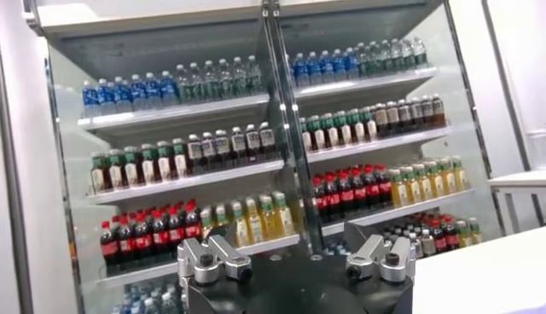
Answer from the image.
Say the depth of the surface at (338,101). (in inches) approximately 65.2 in
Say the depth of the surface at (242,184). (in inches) approximately 61.9 in
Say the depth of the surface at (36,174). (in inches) approximately 67.7 in
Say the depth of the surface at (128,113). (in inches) approximately 51.1 in
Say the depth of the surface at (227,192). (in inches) approximately 61.1 in
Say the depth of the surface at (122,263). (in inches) approximately 47.5 in
